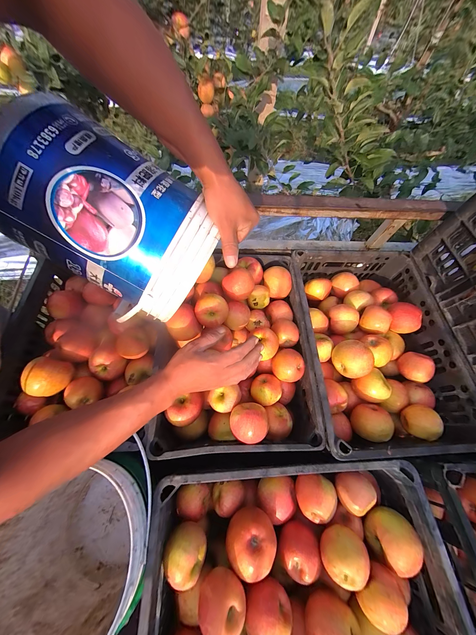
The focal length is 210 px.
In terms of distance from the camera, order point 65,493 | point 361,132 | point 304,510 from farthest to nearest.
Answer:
point 361,132
point 65,493
point 304,510

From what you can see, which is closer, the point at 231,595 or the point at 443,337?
the point at 231,595

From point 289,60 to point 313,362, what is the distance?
1.693 m

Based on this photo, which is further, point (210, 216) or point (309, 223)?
point (309, 223)

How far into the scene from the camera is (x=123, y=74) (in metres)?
0.247

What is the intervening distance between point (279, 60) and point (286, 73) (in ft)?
0.225

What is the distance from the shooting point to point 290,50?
3.742 ft

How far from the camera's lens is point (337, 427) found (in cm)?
48.6

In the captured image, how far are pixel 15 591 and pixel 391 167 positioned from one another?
184.7 cm

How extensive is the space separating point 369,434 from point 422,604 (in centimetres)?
28.8

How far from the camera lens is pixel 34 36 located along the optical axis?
823mm

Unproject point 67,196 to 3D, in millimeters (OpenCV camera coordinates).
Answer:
(-214, -152, 266)

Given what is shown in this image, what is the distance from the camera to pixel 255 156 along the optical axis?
3.245ft

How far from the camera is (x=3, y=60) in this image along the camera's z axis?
2.503 ft

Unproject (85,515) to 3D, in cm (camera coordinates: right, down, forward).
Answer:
(-37.4, 48.5, 52.1)

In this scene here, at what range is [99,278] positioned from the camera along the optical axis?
13.11 inches

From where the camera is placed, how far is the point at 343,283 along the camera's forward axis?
2.161 ft

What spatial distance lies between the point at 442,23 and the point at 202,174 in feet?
6.724

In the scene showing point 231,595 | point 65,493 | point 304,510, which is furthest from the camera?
point 65,493

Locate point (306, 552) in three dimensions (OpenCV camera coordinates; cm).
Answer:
(12.4, 42.6, 38.5)

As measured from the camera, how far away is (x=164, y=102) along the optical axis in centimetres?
26.0

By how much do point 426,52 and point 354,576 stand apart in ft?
8.151

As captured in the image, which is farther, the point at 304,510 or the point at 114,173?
the point at 304,510
